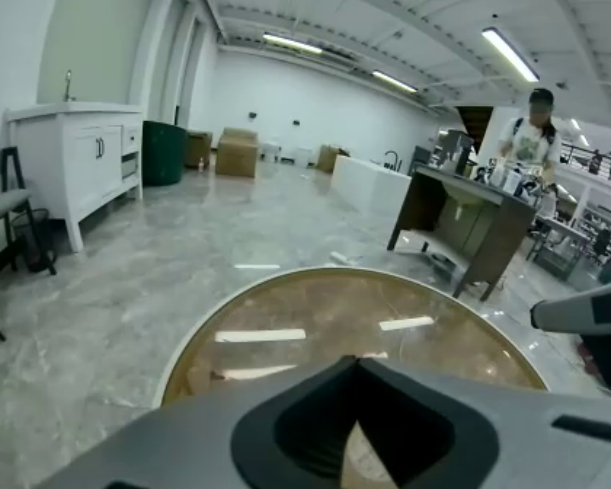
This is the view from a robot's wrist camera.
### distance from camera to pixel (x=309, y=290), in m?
about 0.434 meters

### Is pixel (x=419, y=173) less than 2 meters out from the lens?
yes

